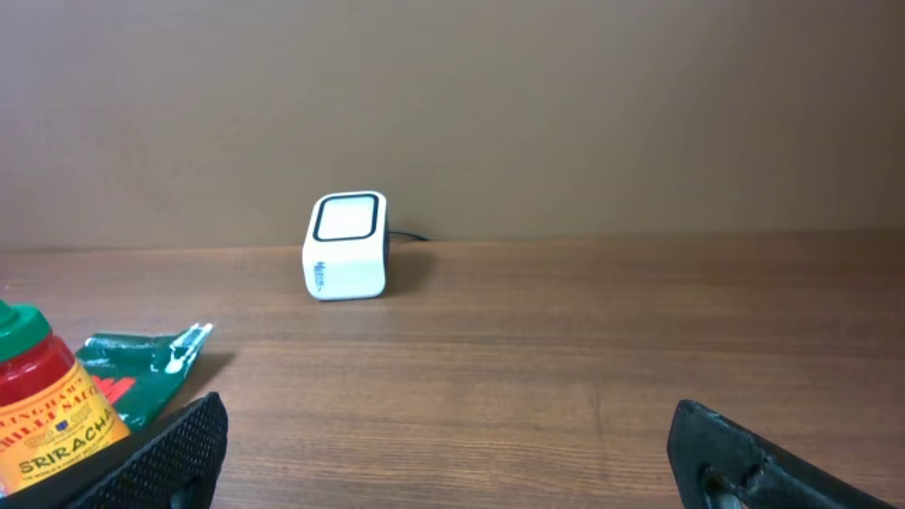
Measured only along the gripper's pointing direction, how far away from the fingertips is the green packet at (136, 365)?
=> 248mm
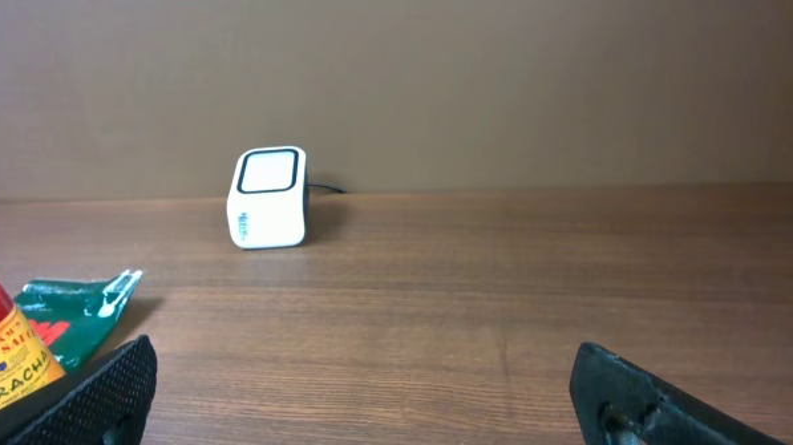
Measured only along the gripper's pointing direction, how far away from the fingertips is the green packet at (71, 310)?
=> 248mm
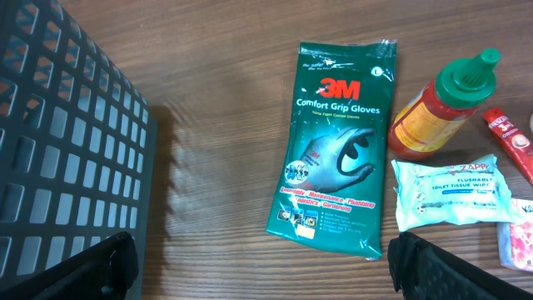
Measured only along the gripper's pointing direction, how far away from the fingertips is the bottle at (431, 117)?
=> 170mm
